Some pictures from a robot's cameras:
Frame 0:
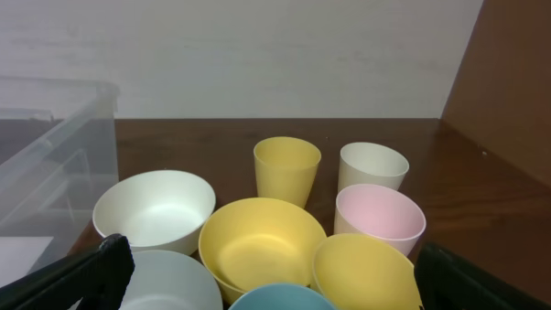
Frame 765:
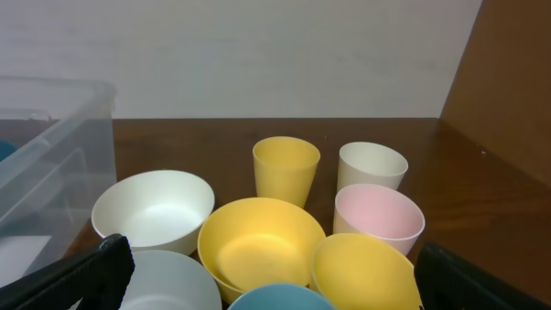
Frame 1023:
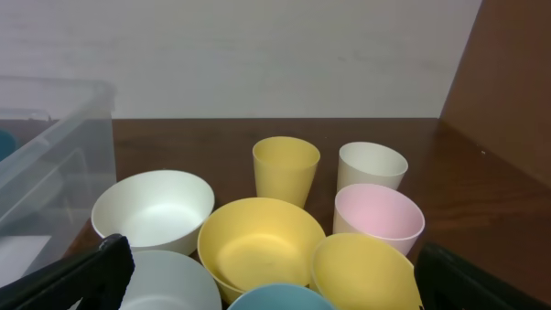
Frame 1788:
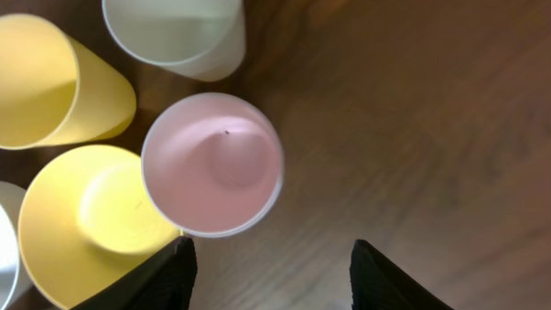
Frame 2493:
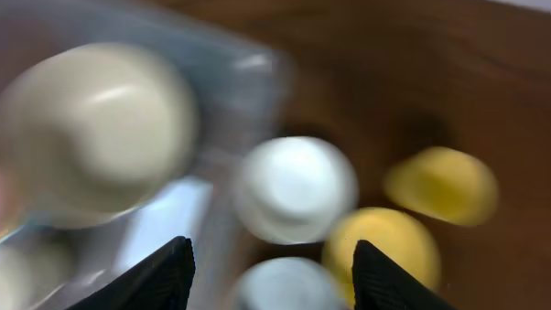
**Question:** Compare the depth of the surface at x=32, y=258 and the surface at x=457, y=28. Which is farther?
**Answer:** the surface at x=457, y=28

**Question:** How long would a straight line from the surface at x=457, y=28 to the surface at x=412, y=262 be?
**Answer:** 13.2 inches

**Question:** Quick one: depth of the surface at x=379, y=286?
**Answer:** 3.0 inches

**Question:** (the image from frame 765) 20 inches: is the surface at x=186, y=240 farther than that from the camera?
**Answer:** no

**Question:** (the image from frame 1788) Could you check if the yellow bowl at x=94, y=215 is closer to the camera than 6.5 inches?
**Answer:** no

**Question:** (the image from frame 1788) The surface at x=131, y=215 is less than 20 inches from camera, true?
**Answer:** yes

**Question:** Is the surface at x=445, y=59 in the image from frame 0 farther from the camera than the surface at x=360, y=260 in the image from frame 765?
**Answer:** yes

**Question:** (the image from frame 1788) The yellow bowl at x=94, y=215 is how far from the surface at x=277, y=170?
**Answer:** 7.2 inches

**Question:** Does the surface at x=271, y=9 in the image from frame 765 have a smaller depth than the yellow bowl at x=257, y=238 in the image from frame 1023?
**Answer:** no

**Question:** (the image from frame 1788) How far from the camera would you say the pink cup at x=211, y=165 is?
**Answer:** 9.3 inches

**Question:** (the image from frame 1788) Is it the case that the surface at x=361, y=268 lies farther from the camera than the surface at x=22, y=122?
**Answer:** no

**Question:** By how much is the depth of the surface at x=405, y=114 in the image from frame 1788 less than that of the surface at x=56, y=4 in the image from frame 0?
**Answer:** 9.5 inches

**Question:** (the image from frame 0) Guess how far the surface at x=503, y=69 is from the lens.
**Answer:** 22.1 inches

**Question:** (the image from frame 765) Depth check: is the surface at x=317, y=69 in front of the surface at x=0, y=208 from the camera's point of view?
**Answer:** no

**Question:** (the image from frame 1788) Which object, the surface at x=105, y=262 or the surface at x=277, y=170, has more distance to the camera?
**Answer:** the surface at x=105, y=262

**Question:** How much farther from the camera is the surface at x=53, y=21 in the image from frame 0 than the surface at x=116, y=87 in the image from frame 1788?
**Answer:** 10.7 inches

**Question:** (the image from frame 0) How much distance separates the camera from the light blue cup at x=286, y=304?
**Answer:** 7.7 inches

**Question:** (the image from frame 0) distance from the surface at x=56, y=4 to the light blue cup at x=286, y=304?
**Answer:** 22.6 inches

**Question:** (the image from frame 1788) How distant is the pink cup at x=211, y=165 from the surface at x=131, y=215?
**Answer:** 3.2 inches

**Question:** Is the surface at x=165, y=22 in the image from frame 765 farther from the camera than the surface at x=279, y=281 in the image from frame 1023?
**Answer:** yes

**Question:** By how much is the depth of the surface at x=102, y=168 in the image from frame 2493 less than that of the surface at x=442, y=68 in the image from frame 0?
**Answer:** 12.4 inches

